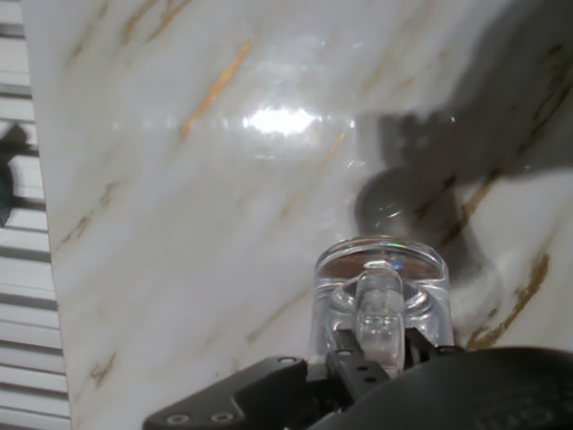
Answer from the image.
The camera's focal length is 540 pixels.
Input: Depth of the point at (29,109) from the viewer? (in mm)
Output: 424
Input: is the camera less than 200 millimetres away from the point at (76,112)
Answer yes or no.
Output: No
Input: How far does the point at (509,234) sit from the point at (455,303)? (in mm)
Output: 67
